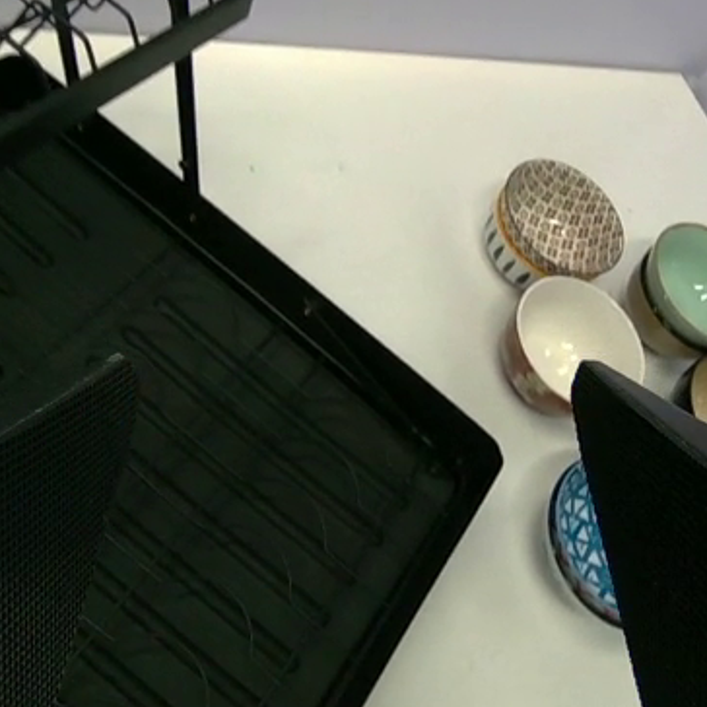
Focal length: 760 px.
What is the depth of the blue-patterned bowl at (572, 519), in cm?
47.4
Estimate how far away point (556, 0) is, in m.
0.79
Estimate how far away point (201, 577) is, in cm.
43.7
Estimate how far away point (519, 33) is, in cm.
81.5
